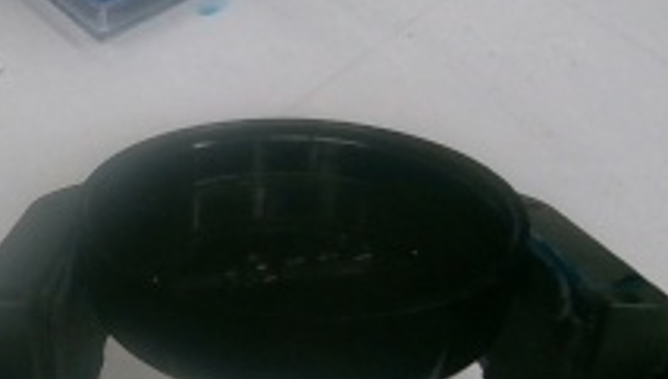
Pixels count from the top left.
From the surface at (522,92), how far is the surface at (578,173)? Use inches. 1.4 in
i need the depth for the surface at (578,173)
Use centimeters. 22.2 cm
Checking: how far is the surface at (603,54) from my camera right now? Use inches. 10.5 in
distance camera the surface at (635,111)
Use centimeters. 24.9 cm
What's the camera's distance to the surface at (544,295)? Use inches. 3.3 in
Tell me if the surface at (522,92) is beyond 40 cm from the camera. No
